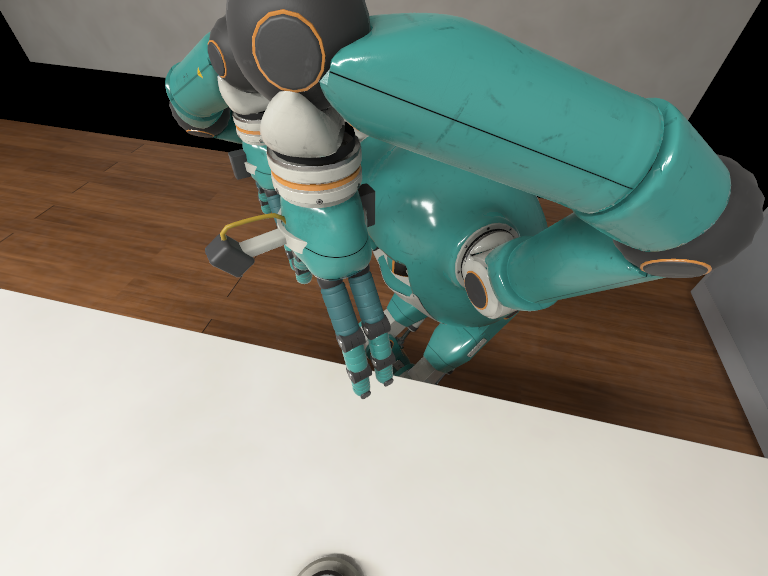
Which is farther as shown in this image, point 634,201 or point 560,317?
point 560,317

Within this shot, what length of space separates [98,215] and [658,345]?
308.8 centimetres

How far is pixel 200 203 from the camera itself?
2.365 m

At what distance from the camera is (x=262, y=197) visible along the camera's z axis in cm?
57.7

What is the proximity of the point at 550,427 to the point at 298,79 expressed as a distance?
63.0 centimetres

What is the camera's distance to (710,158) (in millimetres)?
225

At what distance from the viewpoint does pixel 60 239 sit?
6.873ft

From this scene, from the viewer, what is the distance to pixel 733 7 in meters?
2.549

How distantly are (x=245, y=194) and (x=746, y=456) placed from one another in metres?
2.524

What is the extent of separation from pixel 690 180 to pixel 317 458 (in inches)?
21.82

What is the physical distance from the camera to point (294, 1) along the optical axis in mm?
160

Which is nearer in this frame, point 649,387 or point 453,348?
point 453,348

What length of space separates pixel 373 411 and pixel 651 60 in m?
3.589

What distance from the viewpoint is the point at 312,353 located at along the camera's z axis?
5.339 feet

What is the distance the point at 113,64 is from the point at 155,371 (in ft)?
15.425

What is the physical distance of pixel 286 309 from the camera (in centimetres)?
179.2

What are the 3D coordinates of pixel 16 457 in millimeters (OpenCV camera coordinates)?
(-550, 253, 562)

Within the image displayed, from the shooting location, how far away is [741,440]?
141.4 centimetres

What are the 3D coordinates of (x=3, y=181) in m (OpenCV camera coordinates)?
(-2.508, -0.702, 2.476)

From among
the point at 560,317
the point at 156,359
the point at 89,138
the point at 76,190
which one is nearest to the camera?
the point at 156,359

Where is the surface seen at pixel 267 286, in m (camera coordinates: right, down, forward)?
(-0.587, -0.008, 1.892)

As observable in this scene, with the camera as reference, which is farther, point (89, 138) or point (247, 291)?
point (89, 138)

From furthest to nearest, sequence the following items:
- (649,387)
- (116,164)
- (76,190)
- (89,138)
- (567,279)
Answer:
(89,138), (116,164), (76,190), (649,387), (567,279)
